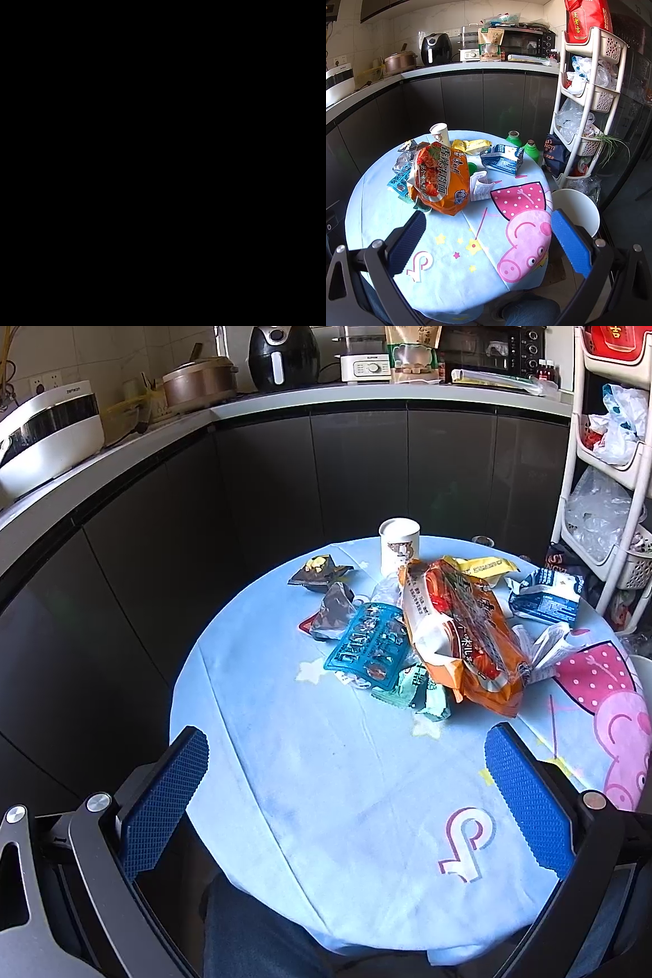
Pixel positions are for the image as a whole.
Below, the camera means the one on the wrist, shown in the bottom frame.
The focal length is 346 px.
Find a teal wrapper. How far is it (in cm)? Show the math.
Location: (365, 646)
Edge pixels: (345, 630), (407, 658)
Span in the image = √((407 - 345)² + (658 - 630)²) = 68 px
True span ≈ 6.7 cm
Depth = focal length · true span / span in the image = 346 · 6.7 / 68 = 34.1 cm
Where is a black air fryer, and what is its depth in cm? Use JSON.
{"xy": [283, 354], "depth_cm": 87.4}
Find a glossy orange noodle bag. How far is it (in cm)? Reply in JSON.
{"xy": [466, 635], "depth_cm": 26.8}
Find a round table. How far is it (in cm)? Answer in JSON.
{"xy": [303, 792], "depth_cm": 27.3}
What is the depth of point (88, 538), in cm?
44.7
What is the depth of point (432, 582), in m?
0.303
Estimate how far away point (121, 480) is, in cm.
51.8
